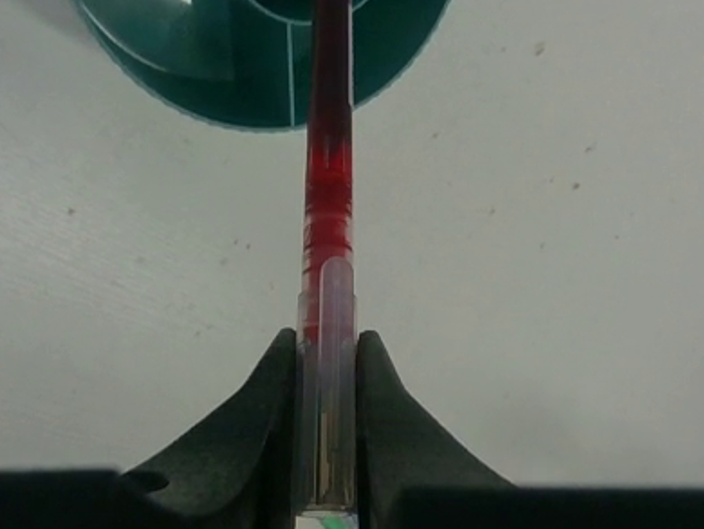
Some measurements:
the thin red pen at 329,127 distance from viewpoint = 14.8 centimetres.
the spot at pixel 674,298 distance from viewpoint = 59.7 centimetres.
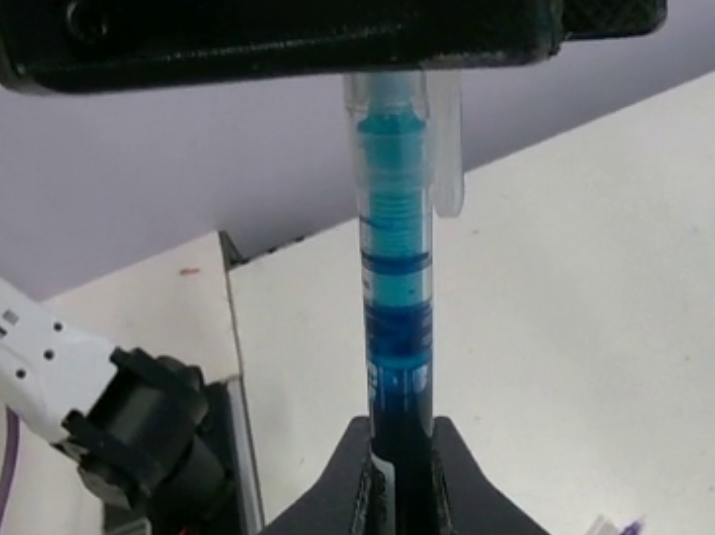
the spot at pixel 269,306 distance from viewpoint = 70.9 centimetres.
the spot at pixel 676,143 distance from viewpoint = 68.0 centimetres.
